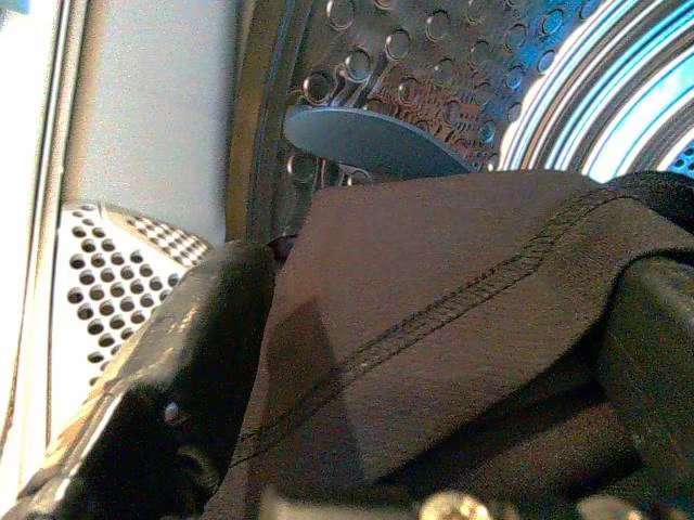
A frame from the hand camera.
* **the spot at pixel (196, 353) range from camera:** 6 cm.
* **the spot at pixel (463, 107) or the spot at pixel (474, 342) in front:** The spot at pixel (474, 342).
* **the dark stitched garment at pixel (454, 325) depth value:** 8 cm.
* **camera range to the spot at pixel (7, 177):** 18 cm.
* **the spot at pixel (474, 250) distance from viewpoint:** 9 cm.
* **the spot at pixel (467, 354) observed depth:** 8 cm.
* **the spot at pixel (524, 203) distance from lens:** 9 cm.
